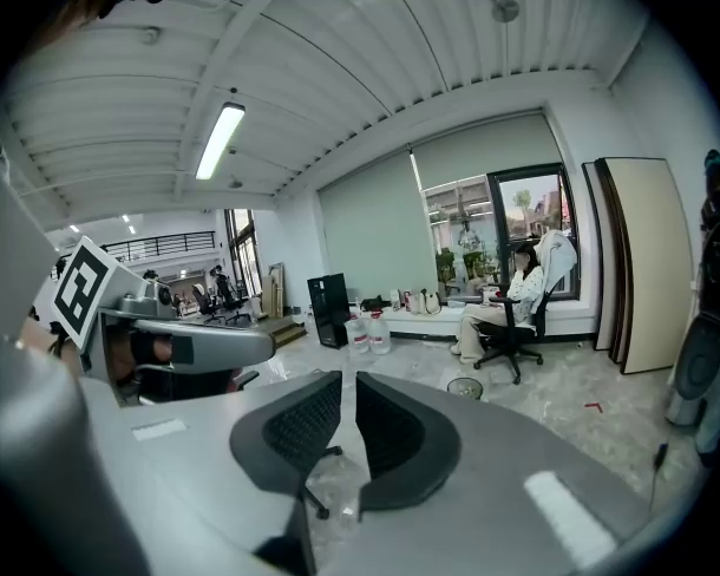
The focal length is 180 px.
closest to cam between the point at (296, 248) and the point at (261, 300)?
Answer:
point at (296, 248)
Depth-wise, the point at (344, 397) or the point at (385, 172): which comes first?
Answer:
point at (344, 397)
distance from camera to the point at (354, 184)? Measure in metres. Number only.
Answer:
2.56
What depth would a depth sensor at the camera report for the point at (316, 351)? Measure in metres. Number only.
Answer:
2.55
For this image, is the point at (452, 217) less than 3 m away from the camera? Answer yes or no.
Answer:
yes
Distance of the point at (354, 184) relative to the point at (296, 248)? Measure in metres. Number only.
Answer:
1.64
